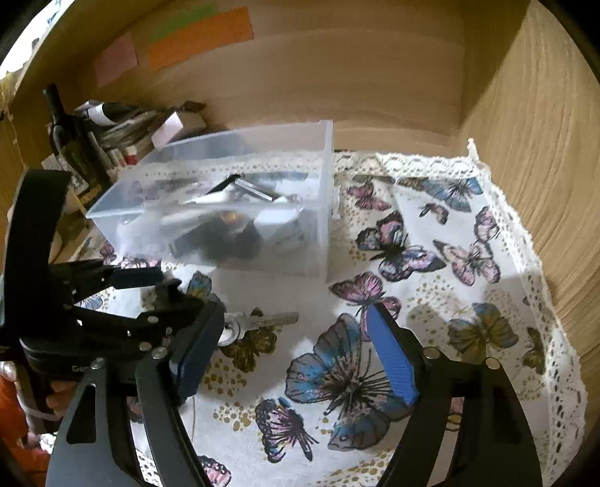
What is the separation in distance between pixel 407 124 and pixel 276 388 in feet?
1.24

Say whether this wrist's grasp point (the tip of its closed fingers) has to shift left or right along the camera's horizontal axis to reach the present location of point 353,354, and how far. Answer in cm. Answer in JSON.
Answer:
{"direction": "right", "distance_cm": 3.8}

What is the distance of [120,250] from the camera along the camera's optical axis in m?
0.22

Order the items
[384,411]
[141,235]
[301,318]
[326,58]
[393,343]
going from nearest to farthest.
[393,343] < [384,411] < [301,318] < [141,235] < [326,58]

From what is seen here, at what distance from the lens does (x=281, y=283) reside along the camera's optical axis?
0.18 metres

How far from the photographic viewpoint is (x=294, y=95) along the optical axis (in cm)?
30.0

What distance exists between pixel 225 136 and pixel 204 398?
0.916 feet

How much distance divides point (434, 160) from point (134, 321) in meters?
0.36

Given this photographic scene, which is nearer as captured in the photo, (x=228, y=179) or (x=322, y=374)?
(x=322, y=374)

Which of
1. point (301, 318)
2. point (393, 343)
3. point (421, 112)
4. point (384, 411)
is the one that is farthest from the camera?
point (421, 112)

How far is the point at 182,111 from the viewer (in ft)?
0.96

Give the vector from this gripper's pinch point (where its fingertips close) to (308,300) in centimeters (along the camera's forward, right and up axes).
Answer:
(4.2, 1.0, -0.2)

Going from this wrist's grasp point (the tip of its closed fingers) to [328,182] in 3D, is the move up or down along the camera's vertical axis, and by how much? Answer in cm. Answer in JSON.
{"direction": "up", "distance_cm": 8.0}

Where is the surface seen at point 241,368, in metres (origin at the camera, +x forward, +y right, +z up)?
(0.140, -0.036, -0.081)

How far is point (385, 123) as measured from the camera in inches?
11.90

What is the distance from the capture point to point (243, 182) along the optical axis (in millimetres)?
275

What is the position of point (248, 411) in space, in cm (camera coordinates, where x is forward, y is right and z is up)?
(11.8, -2.9, -10.3)

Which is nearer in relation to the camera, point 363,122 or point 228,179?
point 228,179

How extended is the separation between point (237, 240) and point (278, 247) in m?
0.03

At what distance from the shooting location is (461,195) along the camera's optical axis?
0.731ft

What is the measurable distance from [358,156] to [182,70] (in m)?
0.34

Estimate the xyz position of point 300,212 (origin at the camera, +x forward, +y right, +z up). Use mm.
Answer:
(133, 4, 21)

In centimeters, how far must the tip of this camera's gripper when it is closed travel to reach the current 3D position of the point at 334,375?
5.1

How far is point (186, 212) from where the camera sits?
0.490 ft

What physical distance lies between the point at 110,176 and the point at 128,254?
0.21 m

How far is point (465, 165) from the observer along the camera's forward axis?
233mm

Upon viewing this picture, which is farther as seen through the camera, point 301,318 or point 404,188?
point 404,188
